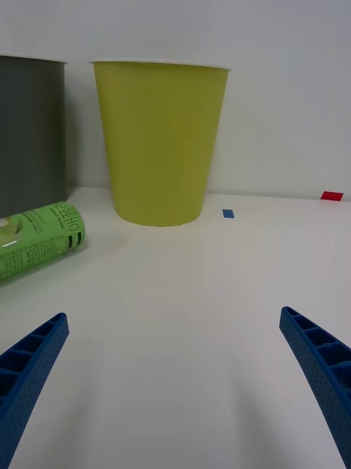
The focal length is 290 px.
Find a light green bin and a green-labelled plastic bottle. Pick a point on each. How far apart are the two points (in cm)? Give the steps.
Light green bin: pixel (161, 139), depth ≈ 39.0 cm
Green-labelled plastic bottle: pixel (36, 239), depth ≈ 31.9 cm
Difference across the image ≈ 19.1 cm
Depth difference = 39.0 − 31.9 = 7.1 cm
Distance = √(difference across the image² + depth difference²) = √(19.1² + 7.1²) = 20.4 cm
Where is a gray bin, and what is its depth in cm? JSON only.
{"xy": [29, 132], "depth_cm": 41.5}
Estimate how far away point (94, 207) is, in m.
0.519
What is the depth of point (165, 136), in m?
0.388
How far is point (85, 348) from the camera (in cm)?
24.8
